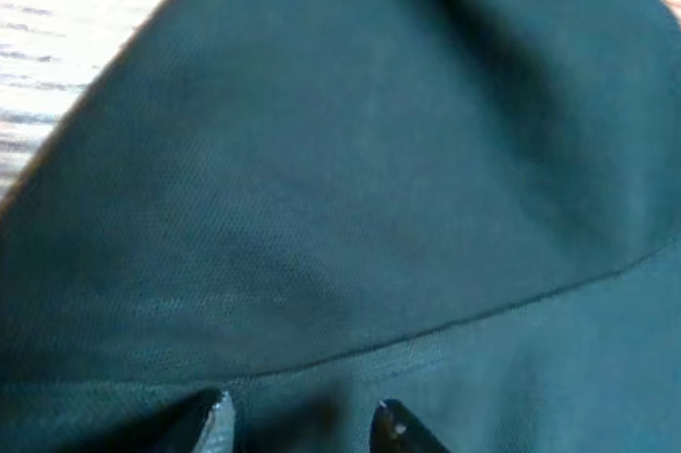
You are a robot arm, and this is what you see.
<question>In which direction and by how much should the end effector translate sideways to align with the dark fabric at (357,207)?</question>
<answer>Right by 0.5 in</answer>
